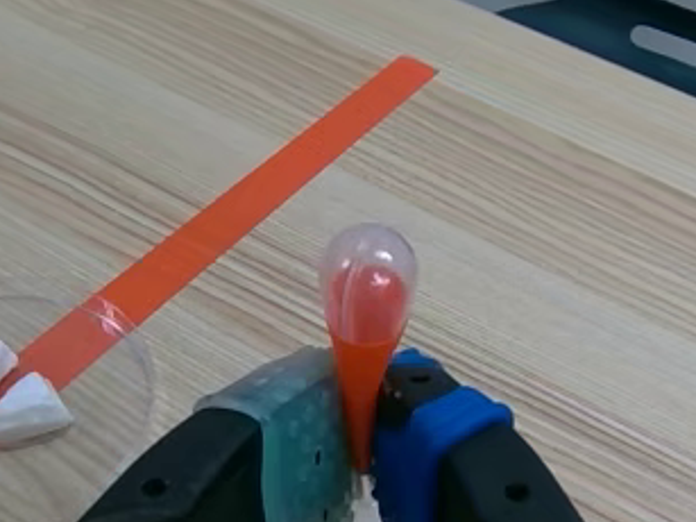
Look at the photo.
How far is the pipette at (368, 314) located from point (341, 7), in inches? 13.8 in
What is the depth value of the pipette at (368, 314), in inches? 4.3 in
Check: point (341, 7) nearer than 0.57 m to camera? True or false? true
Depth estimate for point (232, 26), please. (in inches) 16.5 in
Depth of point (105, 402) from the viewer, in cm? 26.6 cm
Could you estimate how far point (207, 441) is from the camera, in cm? 9.6 cm
